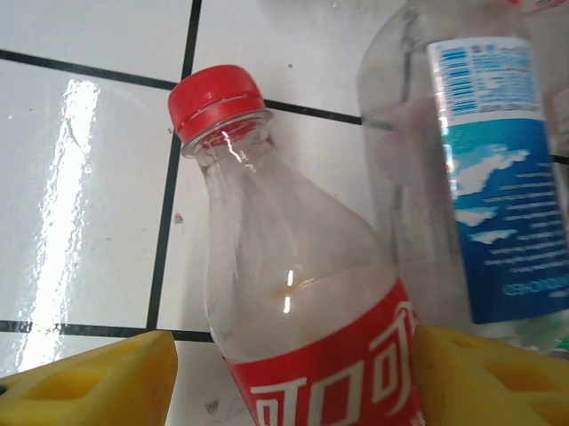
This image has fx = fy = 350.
Input: From the camera's view, does putting your hand on the left side of the red cap at pixel (222, 92) and pushing move the red cap at pixel (222, 92) toward the red-labelled bottle at pixel (311, 315)?
Output: Yes.
Input: If this photo were turned upside down, which would then appear lower in it: the red-labelled bottle at pixel (311, 315) or the red cap at pixel (222, 92)?
Output: The red cap.
Input: A tight bounding box around the red-labelled bottle at pixel (311, 315) must grow to also include the red cap at pixel (222, 92). Which side edge has to be pushed outward, the right or left one?
Output: Left.
